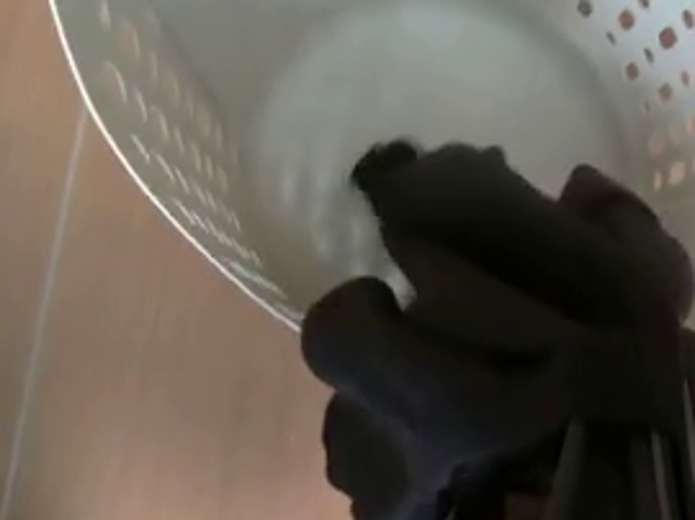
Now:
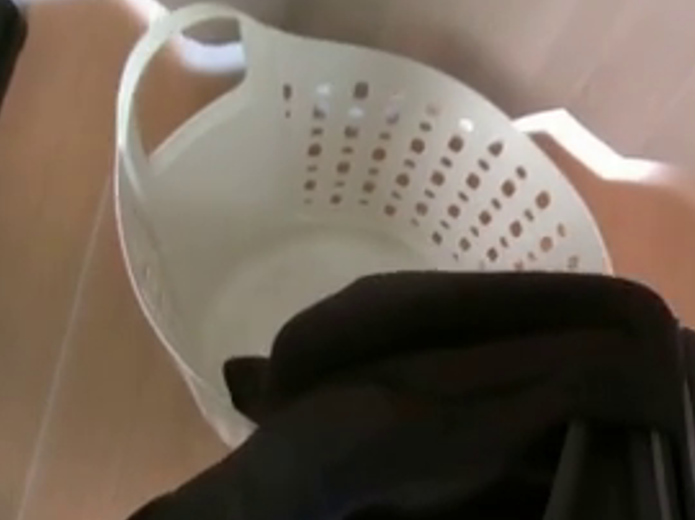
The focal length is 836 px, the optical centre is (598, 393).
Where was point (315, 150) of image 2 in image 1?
out of view
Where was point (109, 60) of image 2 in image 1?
out of view
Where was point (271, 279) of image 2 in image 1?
[350, 58]
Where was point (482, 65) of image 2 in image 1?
out of view
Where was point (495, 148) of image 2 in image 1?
out of view
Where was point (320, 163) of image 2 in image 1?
out of view
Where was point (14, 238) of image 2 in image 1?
out of view
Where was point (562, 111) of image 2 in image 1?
out of view
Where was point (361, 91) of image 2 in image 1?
out of view
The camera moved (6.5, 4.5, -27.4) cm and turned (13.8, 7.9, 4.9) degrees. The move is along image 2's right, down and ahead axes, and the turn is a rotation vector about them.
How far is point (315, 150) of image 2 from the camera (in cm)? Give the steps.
Same point in image 1: out of view, so can't triangulate
Estimated depth ≈ 84.7 cm
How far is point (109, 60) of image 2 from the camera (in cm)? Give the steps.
Same point in image 1: out of view, so can't triangulate
Estimated depth ≈ 97.0 cm
